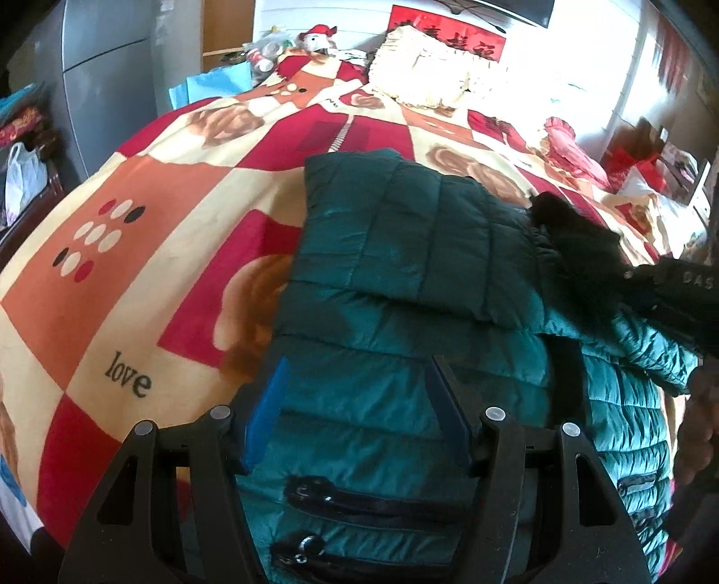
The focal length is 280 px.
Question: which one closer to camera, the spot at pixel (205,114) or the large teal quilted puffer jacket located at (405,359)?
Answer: large teal quilted puffer jacket located at (405,359)

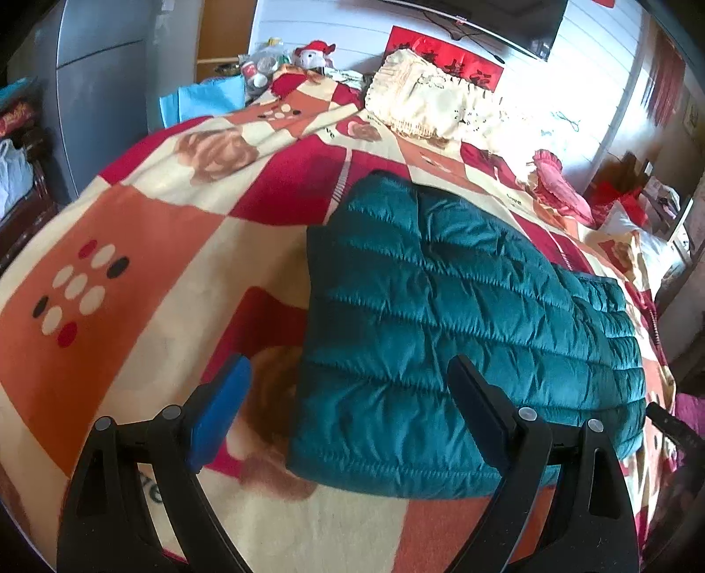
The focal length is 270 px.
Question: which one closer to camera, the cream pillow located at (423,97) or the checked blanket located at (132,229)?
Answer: checked blanket

